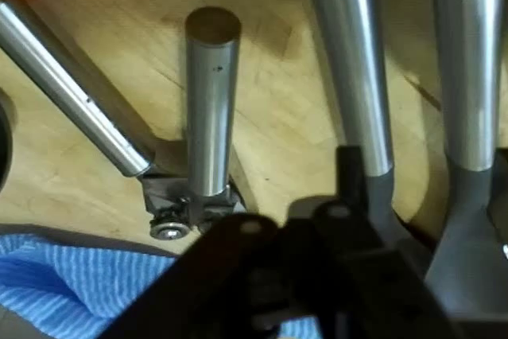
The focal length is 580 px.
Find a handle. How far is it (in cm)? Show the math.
Pixel: (1, 13)
Edges: (49, 97), (81, 67)
Size in the image = sqrt((81 - 49)^2 + (97 - 67)^2) = 44 px
Actual size: about 1.8 cm
Distance from the camera = focal length * actual size / size in the image = 580 * 1.8 / 44 = 23.7 cm
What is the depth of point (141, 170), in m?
0.277
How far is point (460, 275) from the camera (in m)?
0.304
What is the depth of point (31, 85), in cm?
28.8
